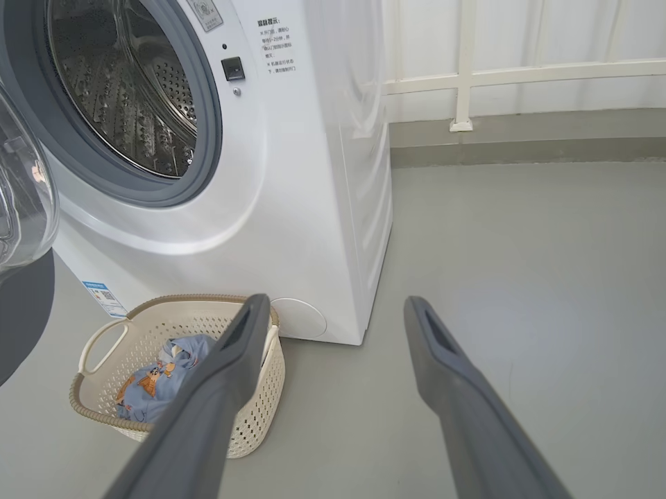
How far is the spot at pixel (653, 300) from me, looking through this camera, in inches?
approximately 22.8 in

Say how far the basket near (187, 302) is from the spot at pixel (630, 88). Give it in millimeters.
approximately 1375 mm

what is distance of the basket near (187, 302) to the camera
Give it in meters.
approximately 0.592 m

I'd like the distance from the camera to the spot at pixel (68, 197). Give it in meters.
approximately 0.542 m

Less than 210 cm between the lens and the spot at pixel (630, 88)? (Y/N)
Y

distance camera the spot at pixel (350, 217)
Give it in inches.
approximately 18.6 in

